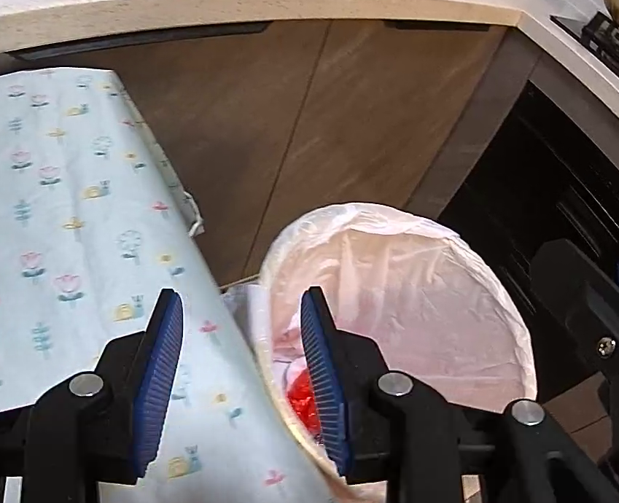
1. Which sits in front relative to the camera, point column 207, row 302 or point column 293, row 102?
Point column 207, row 302.
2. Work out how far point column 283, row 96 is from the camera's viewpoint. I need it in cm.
61.9 cm.
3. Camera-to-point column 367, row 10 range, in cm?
54.0 cm.
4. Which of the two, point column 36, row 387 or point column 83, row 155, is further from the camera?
Point column 83, row 155.
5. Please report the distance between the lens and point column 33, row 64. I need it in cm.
35.2 cm.
